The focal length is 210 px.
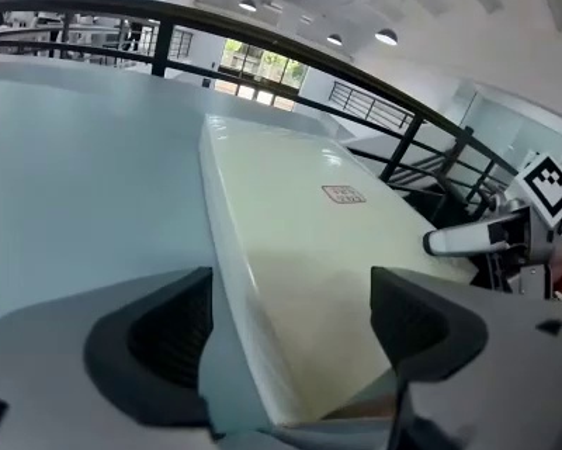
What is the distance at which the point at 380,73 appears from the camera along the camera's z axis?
14.612 ft

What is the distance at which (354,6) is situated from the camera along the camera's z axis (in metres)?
3.00

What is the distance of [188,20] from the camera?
0.51 m

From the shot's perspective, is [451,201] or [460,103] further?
[460,103]

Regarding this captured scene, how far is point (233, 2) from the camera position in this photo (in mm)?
3688

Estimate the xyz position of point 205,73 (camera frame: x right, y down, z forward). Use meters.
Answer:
(-0.319, -0.590, 0.690)

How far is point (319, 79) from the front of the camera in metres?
5.60

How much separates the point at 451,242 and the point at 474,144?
182.5 cm

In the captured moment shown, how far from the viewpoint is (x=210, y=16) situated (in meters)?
0.51

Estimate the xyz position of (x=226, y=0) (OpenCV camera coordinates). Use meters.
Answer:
(-1.643, -5.877, 3.633)

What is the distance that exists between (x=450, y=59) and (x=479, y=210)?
14.038 feet

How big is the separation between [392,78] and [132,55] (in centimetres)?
588.7

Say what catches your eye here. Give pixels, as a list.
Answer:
- box [306, 235]

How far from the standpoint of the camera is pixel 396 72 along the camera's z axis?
4022 mm

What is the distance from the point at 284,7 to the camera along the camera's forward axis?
356.0cm

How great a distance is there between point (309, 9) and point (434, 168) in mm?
4942
